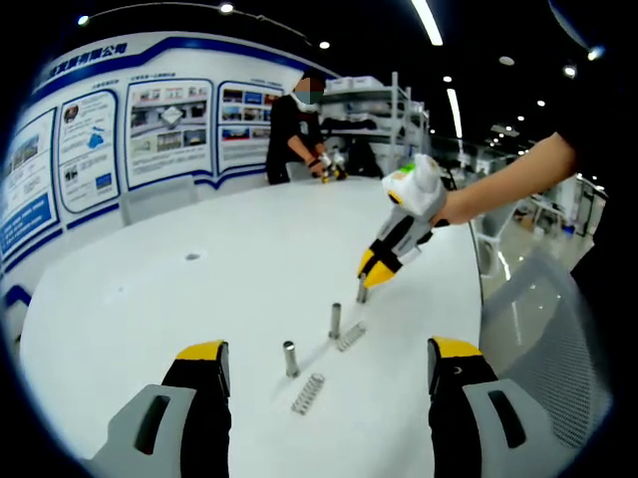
sensor-to-pixel (219, 287) distance = 36 cm
pixel (475, 192) z distance from camera = 25 cm
more remote of pixel (182, 109) and pixel (287, 294) = pixel (182, 109)
which farther pixel (472, 265) or pixel (329, 232) = pixel (329, 232)
pixel (248, 154) distance to camera = 226 cm
